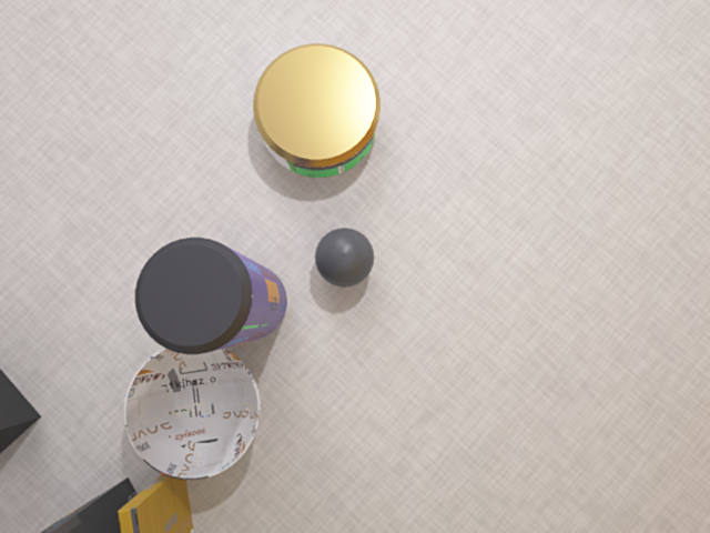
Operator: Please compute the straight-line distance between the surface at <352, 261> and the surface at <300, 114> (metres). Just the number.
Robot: 0.10
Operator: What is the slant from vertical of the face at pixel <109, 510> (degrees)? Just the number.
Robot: 0
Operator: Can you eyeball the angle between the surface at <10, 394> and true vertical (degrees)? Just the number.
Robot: 0
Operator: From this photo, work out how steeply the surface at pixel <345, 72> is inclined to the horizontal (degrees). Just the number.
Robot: 0
